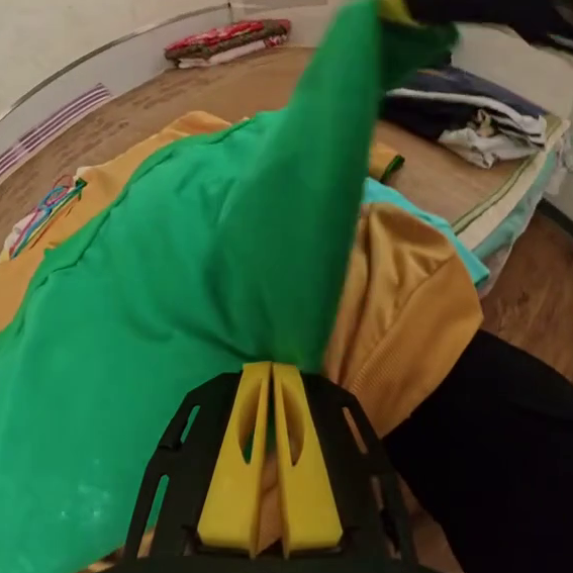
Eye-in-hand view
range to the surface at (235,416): 0.084 m
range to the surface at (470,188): 0.394 m
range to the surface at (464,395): 0.176 m
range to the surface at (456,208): 0.360 m
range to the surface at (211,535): 0.047 m
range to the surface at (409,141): 0.482 m
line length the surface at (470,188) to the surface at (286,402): 0.462 m
